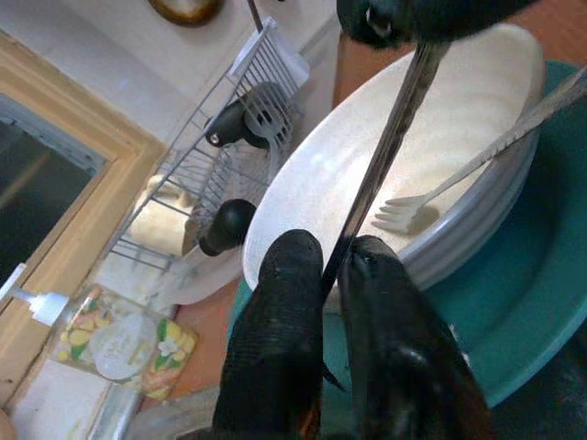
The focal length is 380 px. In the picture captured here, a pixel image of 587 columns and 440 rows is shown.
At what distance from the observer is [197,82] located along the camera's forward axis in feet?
2.492

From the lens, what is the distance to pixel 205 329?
39.4 cm

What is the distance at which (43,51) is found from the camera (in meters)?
0.609

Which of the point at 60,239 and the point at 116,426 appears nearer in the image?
the point at 116,426

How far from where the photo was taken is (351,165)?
25.0 cm

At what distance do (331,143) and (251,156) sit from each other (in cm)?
30.7

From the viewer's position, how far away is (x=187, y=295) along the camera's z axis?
43.5 cm

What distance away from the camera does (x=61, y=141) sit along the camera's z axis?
0.622 m

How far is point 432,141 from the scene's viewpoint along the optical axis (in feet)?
0.698

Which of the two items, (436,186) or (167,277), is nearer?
(436,186)

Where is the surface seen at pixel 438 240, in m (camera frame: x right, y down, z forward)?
(0.043, 0.006, 0.112)

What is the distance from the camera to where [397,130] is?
8.0 centimetres

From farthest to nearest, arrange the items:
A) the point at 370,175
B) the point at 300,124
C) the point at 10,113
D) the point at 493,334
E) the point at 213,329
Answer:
the point at 10,113
the point at 300,124
the point at 213,329
the point at 493,334
the point at 370,175

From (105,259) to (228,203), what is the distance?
252mm

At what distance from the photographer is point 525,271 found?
0.133 m

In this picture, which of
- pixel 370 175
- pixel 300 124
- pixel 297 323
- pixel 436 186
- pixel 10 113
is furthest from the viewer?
pixel 10 113

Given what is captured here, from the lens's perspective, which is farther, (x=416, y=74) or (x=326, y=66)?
(x=326, y=66)

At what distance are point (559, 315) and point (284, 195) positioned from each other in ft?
0.559

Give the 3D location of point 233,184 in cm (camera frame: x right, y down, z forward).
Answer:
(-9.0, -4.9, 52.5)

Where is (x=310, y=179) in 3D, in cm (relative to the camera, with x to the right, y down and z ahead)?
(0.9, -2.7, 25.1)

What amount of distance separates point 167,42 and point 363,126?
2.026 ft

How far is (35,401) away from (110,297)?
15.8 centimetres

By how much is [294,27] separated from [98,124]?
38.9cm
